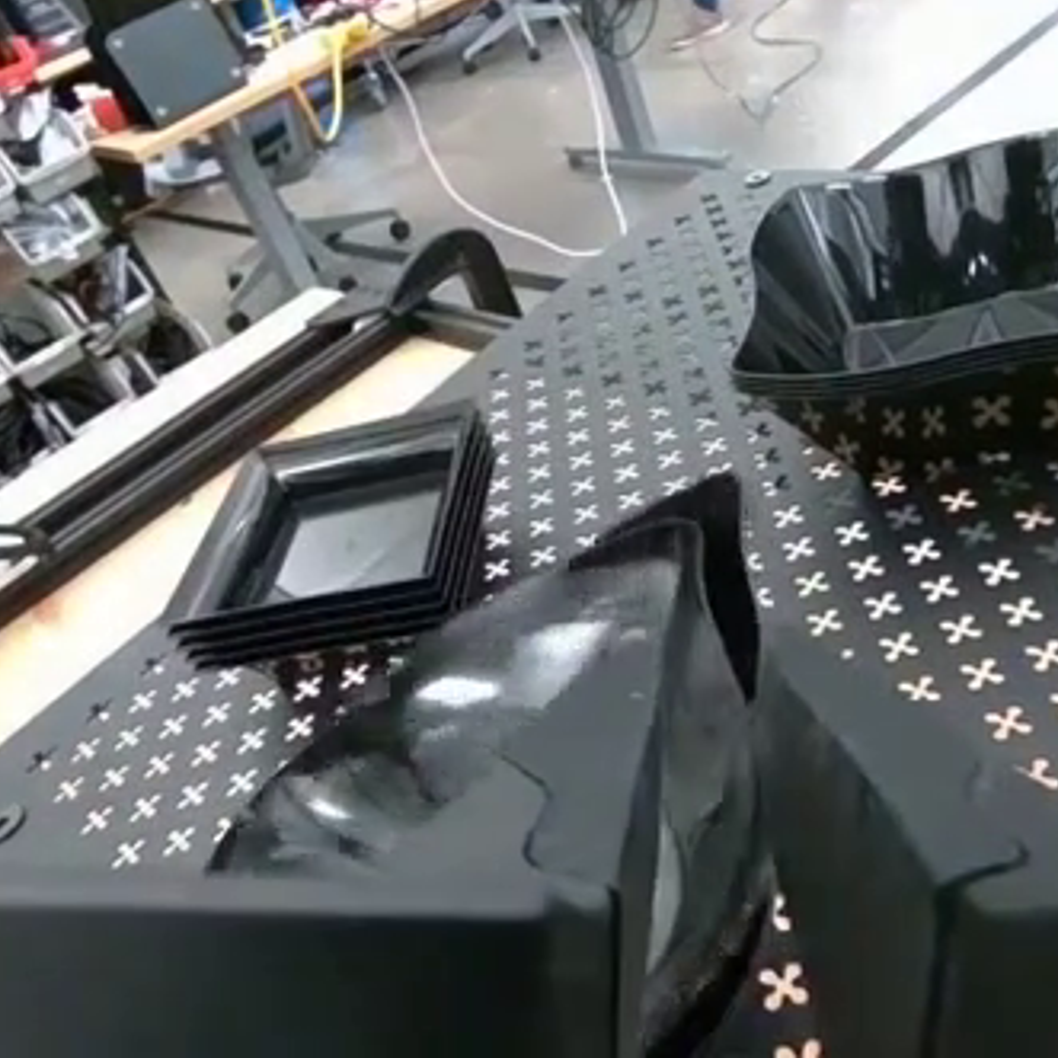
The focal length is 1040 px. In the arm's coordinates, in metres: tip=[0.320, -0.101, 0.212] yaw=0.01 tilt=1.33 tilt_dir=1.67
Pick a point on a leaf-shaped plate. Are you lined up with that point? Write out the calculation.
Leaf-shaped plate: pixel (529, 746)
Going straight down, the gripper lands at: (831, 976)
Offset right in the picture ≈ -0.008 m
Offset up in the picture ≈ -0.027 m (measured in the arm's xy plane; from this camera angle, the point appears above the landing spot)
Picture right, in the arm's axes = (cos(yaw), sin(yaw)) = (cos(0.01), sin(0.01)) = (1.000, 0.010)
Picture up, in the arm's axes = (-sin(yaw), cos(yaw)) = (-0.010, 1.000)
Move = offset right · picture right + offset up · picture up = -0.008 · (1.000, 0.010) + (-0.027) · (-0.010, 1.000) = (-0.008, -0.027) m
Goal = tip + move = (0.320, -0.101) + (-0.008, -0.027) = (0.312, -0.128) m
Length of the move = √((-0.008)² + (-0.027)²) = 0.028 m
Lined up (within 0.02 m)? 0.028 ≥ 0.02, so no
